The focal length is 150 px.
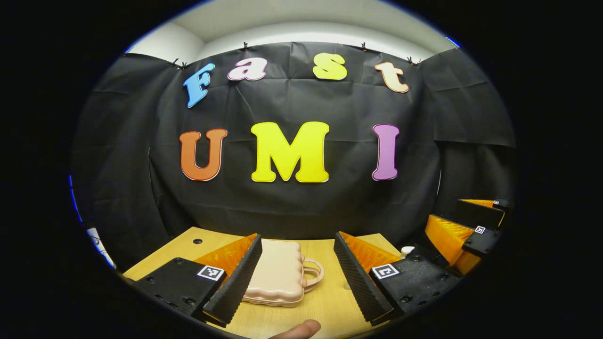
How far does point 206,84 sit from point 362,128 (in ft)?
2.924

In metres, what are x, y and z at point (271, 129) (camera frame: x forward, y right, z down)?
(0.611, -0.127, -0.204)

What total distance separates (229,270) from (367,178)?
64.2cm

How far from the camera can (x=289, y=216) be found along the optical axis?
0.639 meters

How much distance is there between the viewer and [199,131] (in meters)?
0.624

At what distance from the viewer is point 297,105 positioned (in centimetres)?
60.5

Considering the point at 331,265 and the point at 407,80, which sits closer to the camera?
the point at 331,265

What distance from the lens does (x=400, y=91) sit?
57.7cm

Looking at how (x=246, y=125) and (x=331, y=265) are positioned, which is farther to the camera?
(x=246, y=125)

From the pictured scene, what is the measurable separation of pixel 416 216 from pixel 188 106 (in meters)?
1.472

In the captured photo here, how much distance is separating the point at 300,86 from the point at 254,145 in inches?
15.06

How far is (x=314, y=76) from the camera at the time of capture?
1.947 ft

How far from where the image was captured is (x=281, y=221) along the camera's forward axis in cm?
64.6

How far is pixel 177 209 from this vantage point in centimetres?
64.1

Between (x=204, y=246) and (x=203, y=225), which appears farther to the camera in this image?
(x=203, y=225)

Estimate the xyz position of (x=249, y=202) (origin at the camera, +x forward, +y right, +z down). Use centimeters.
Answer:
(63.6, -23.0, 15.8)

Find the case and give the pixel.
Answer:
[278,273]

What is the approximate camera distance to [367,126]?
0.597 meters
